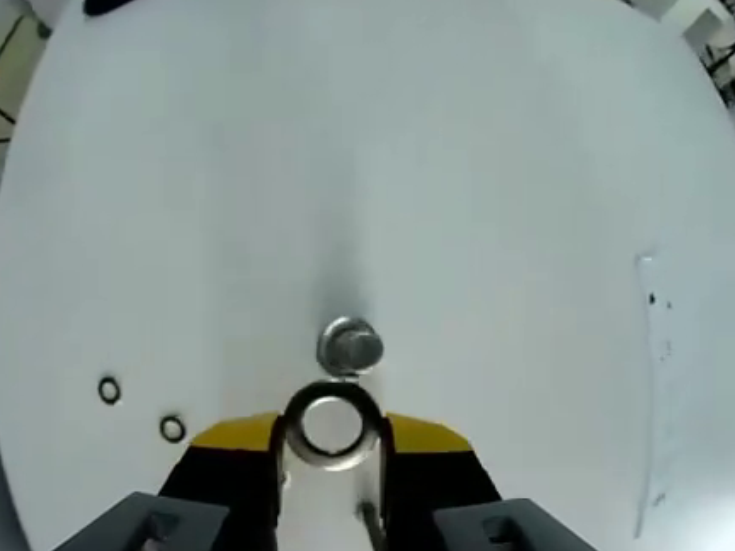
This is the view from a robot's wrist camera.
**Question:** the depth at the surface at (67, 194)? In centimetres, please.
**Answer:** 19.9

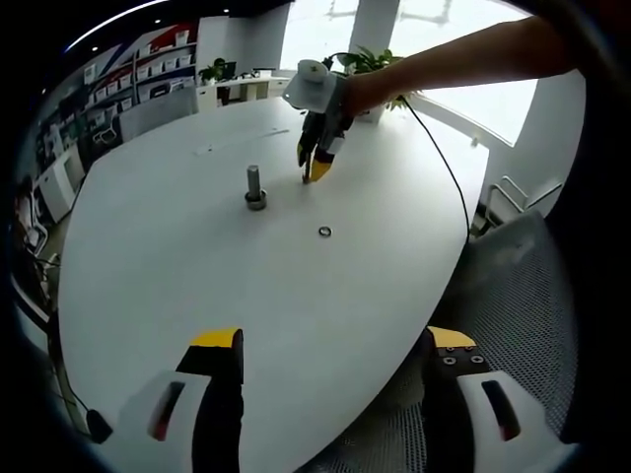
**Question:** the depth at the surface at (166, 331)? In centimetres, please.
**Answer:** 16.2

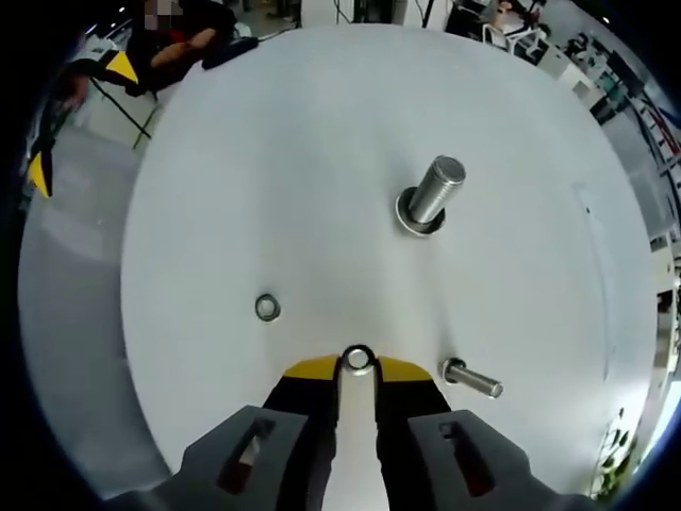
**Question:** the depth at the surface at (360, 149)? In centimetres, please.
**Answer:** 17.4

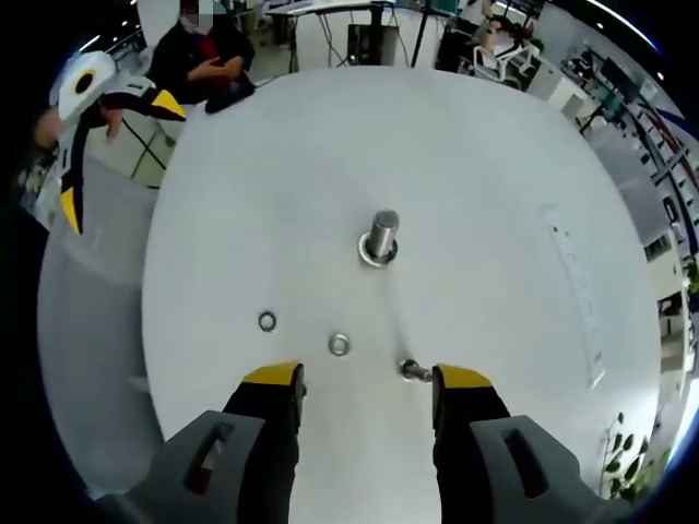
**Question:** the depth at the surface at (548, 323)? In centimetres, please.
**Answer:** 20.7

